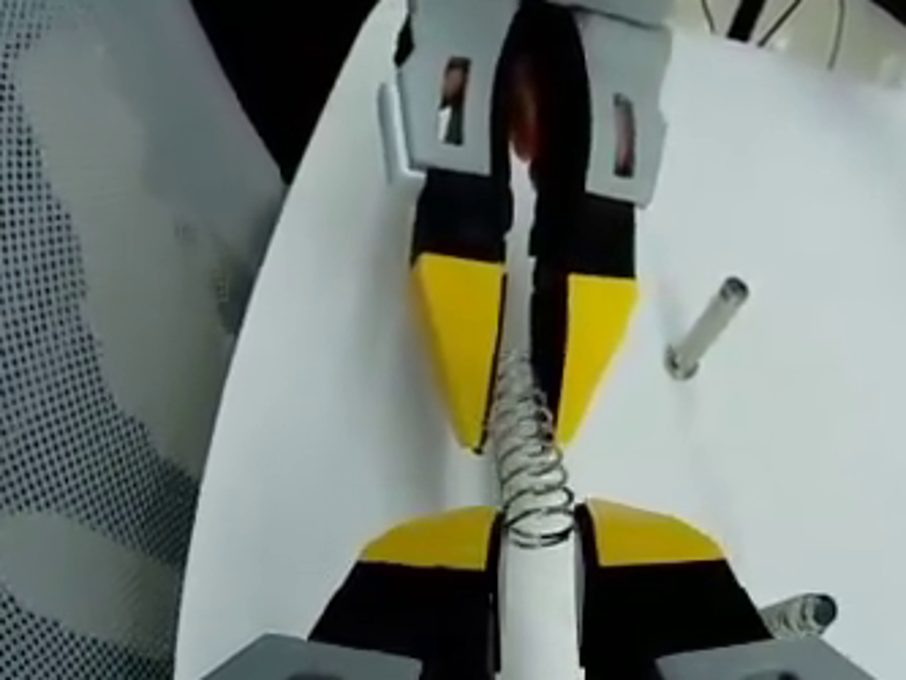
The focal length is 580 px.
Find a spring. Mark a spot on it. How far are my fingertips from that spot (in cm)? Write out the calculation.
Where the fingertips would meet: pixel (536, 525), depth ≈ 12.5 cm
Spring: pixel (537, 504), depth ≈ 12.5 cm
Ahead = object depth - fingertip depth = 12.5 - 12.5 = 0.0 cm
Right of the fingertips ≈ 0.0 cm
Down from the fingertips ≈ -0.6 cm
Total distance = √(ahead² + right² + down²) = √(0.0² + 0.0² + (-0.6)²) = 0.6 cm
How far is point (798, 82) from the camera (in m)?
0.496
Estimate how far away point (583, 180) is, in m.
0.157
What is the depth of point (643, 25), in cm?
16.8
